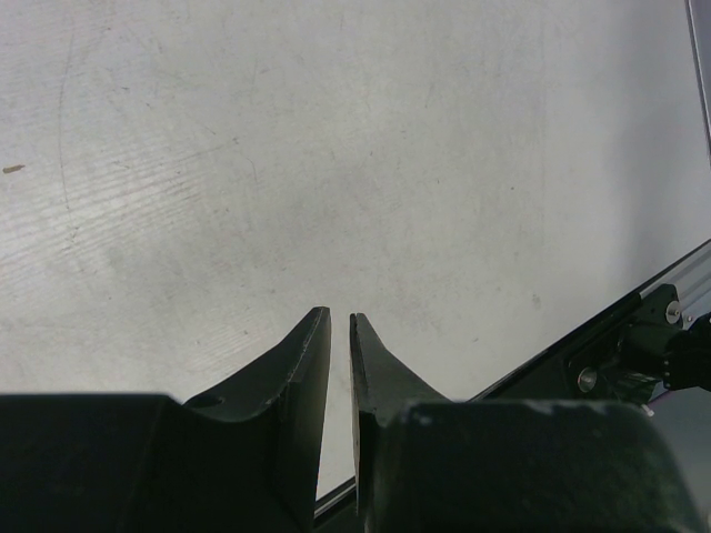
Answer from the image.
depth at pixel (658, 77) = 511 millimeters
sensor-to-pixel (289, 400) distance = 78 millimeters
deeper of pixel (207, 368) and pixel (642, 495) = pixel (207, 368)
